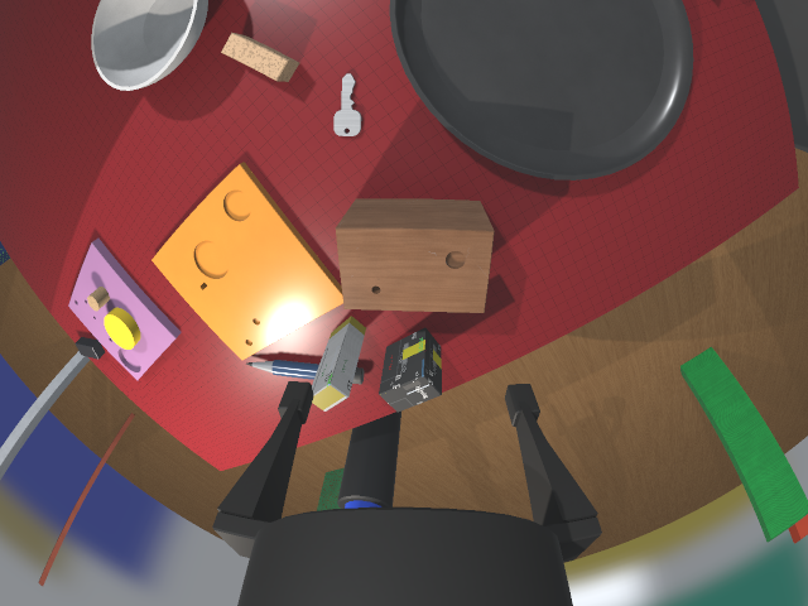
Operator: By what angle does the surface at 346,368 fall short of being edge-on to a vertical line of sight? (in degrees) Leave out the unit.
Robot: 0
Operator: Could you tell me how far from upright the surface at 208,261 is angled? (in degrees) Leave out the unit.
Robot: 90
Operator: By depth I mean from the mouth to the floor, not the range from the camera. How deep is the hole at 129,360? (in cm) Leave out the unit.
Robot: 0.8
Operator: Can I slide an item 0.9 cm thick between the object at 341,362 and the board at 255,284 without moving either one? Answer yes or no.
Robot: yes
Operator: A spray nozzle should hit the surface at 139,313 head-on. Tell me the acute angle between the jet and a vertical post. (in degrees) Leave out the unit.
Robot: 1
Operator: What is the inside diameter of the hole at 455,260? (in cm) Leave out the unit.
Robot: 1.2
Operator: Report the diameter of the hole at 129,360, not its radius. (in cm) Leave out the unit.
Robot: 4.2
